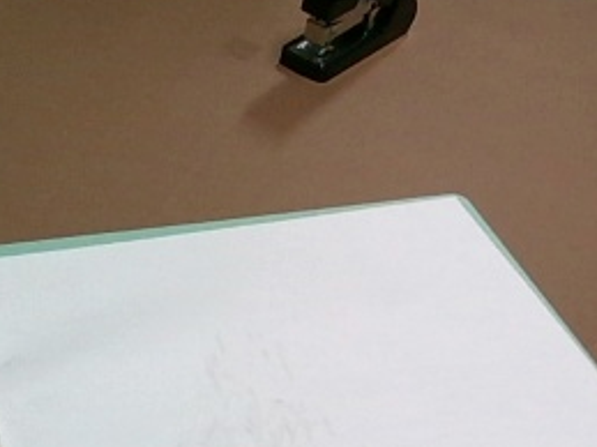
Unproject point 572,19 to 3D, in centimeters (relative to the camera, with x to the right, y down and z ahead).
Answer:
(25.1, -18.9, 80.7)

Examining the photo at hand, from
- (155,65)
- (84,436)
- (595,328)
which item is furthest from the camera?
(155,65)

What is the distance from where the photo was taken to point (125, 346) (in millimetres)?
418

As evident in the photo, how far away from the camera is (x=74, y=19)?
646 millimetres

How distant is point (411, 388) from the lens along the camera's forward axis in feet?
1.378

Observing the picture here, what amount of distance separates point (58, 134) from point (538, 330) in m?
0.289

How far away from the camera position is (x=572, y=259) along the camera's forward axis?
523 mm

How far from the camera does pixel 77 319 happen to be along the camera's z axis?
0.427 metres

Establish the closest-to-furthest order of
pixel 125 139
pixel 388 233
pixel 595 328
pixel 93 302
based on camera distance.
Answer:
pixel 93 302
pixel 595 328
pixel 388 233
pixel 125 139

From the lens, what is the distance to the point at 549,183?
586mm

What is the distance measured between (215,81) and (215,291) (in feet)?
0.669

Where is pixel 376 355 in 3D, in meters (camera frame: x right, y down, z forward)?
(0.038, 0.065, 0.434)

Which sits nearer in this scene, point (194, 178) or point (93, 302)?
point (93, 302)

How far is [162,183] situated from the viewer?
0.520m

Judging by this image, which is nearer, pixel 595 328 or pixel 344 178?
pixel 595 328

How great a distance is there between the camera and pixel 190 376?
408mm

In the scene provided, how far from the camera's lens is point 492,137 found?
61.9cm

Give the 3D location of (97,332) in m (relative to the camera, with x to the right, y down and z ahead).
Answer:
(-0.088, 0.050, 0.422)

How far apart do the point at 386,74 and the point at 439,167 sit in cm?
11.2

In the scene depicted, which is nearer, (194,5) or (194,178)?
(194,178)

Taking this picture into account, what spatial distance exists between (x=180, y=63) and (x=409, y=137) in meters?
0.157

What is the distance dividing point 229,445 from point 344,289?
0.391 ft

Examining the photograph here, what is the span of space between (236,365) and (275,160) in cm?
17.2
